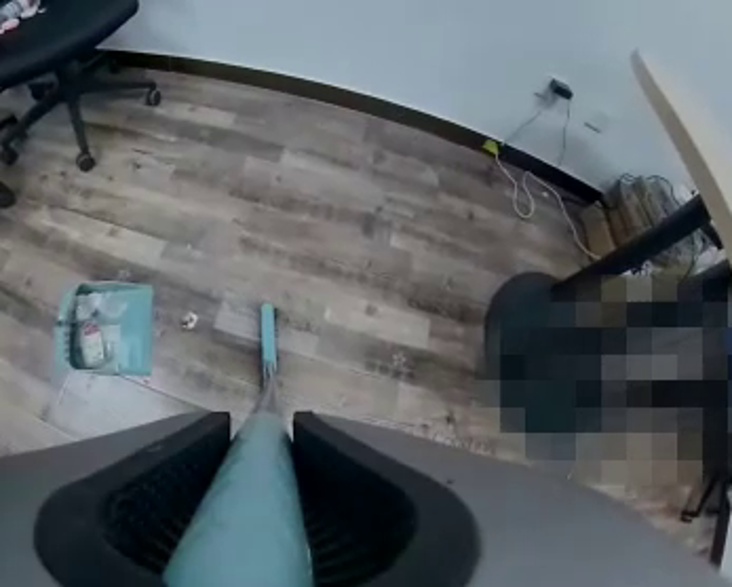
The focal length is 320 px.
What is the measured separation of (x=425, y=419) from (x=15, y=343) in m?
1.17

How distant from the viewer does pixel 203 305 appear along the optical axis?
768 millimetres

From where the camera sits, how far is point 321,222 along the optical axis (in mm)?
969

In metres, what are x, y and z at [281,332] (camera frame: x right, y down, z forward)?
(-0.220, 0.107, 0.823)

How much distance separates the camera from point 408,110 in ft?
3.90

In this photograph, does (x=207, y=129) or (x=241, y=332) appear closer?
(x=241, y=332)

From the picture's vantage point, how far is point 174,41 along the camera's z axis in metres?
0.87

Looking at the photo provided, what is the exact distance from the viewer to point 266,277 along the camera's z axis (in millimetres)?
854

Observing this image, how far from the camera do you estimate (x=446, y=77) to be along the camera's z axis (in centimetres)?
103.4

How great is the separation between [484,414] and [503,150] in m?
1.05

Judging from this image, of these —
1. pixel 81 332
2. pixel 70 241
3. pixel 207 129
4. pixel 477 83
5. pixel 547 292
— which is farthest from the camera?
pixel 547 292

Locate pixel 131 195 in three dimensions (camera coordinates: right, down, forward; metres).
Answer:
(-0.726, -0.308, 0.783)

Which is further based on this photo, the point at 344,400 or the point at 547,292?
the point at 547,292

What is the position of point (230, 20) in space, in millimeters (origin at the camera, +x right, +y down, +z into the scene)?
(-425, -994, 828)

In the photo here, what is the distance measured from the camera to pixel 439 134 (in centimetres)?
127.6

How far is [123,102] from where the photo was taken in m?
0.88

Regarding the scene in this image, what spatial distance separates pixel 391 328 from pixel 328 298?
200mm

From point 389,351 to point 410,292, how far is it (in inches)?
7.71

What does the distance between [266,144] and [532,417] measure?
4.167ft

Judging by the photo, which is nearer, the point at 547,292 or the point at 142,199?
the point at 142,199

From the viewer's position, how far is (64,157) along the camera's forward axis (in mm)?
727

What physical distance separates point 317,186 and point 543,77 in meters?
0.91

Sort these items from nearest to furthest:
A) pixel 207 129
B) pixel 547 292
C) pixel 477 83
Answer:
pixel 207 129, pixel 477 83, pixel 547 292
